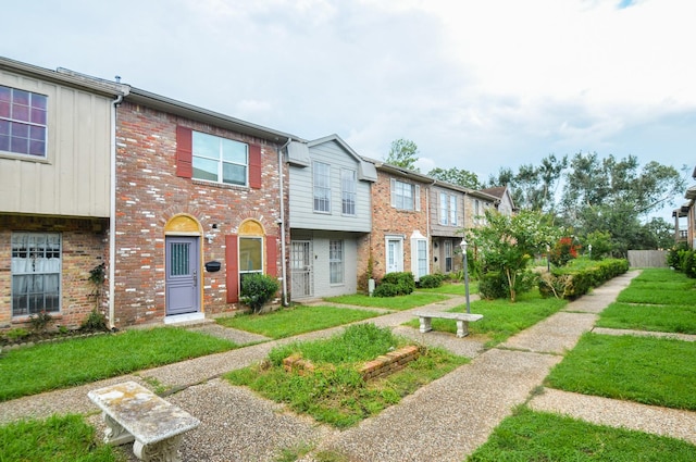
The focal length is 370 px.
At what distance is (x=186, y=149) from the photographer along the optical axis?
9883 millimetres

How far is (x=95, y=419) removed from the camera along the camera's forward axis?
4102 mm

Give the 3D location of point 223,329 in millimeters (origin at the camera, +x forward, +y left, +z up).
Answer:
(8953, 2987, -2374)

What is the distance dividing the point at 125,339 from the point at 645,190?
58.3 meters

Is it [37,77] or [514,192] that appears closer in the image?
[37,77]

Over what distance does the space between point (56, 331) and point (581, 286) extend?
1578 centimetres

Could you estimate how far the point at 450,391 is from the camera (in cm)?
473

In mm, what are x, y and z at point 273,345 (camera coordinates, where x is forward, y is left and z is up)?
(7359, 1469, -2252)

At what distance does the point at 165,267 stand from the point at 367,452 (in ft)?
25.6

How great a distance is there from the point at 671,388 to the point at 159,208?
10.1 meters

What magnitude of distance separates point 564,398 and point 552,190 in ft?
178

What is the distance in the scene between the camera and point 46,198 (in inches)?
299

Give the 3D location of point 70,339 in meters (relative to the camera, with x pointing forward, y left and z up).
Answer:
(7.68, 5.72, -2.24)

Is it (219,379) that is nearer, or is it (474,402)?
(474,402)

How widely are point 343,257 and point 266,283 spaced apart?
5273 millimetres

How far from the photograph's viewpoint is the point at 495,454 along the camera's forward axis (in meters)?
3.14

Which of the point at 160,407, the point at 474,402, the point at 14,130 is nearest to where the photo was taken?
the point at 160,407

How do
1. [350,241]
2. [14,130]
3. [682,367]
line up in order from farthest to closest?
1. [350,241]
2. [14,130]
3. [682,367]

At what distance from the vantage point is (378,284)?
51.9 feet

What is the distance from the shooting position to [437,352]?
6.27 meters

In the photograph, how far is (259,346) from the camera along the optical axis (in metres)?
7.30

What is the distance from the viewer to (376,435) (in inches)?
142

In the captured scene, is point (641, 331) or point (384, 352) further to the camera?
point (641, 331)
